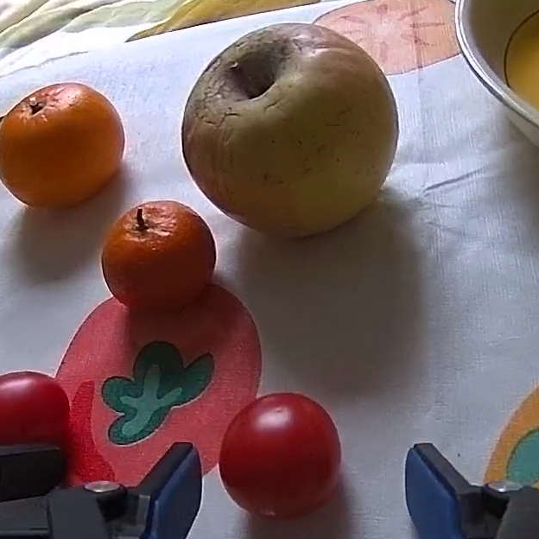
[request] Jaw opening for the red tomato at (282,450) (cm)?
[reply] 3.0
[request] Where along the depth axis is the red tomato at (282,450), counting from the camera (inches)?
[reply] 6.1
